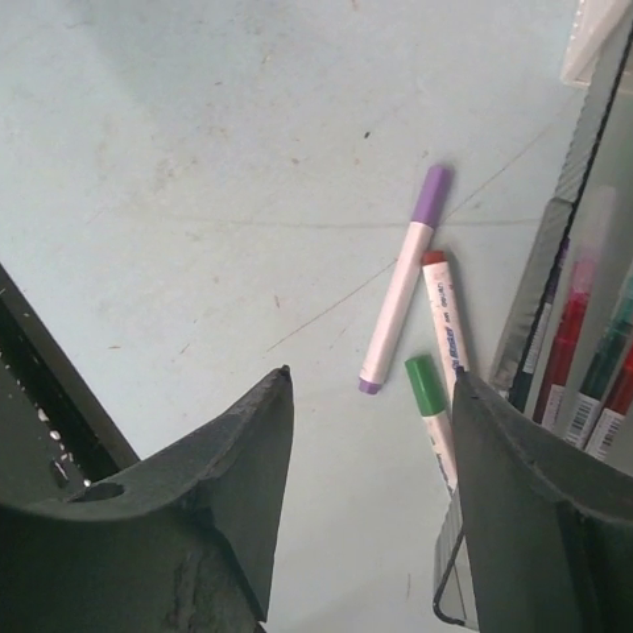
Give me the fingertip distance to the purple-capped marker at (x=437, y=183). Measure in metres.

0.168 m

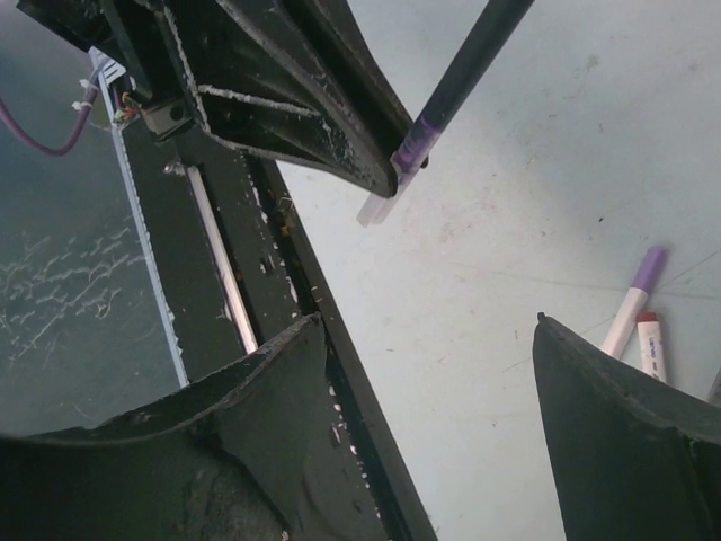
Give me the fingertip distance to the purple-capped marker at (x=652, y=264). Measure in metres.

0.226 m

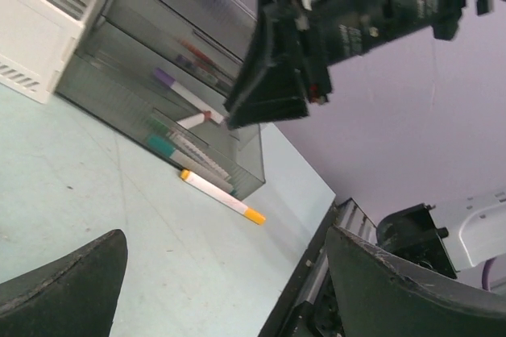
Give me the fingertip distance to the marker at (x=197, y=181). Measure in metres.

0.248 m

